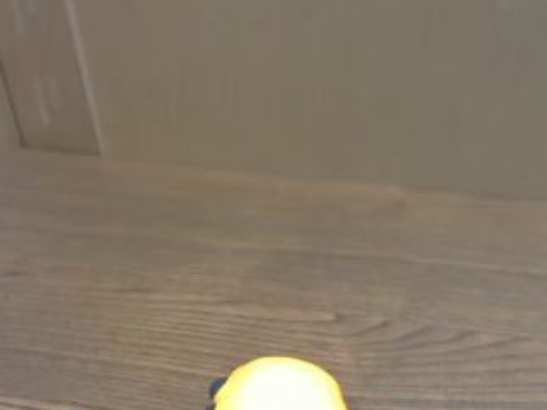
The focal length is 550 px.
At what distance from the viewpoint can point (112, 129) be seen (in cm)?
69.5

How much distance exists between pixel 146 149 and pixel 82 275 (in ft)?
0.819

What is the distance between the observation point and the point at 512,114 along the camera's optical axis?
1.753 ft

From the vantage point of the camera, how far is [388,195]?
588 mm

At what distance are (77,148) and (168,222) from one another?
23.7 centimetres

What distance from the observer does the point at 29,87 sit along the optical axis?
0.706 metres

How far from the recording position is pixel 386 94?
0.568 metres

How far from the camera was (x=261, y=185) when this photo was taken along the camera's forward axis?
622 millimetres

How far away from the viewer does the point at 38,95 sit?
706 millimetres

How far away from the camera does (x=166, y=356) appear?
1.226 ft

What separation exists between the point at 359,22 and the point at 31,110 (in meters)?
0.414

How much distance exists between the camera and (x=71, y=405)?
0.341 meters

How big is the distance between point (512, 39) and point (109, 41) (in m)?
0.422

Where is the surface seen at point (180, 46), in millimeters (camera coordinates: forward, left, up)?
(618, 94, 166)

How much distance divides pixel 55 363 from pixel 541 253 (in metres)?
0.396

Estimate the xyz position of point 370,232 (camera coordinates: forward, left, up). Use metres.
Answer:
(0.514, -0.092, -0.026)

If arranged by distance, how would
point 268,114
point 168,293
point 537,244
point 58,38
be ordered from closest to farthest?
point 168,293, point 537,244, point 268,114, point 58,38

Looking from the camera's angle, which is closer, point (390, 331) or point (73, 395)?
point (73, 395)

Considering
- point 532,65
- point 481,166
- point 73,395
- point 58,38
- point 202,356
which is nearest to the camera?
point 73,395

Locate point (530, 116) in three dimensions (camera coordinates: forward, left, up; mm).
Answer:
(529, -260, 91)

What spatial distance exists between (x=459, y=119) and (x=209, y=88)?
0.272m

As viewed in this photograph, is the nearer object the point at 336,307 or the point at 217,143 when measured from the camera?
the point at 336,307

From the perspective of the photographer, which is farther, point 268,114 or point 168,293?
point 268,114
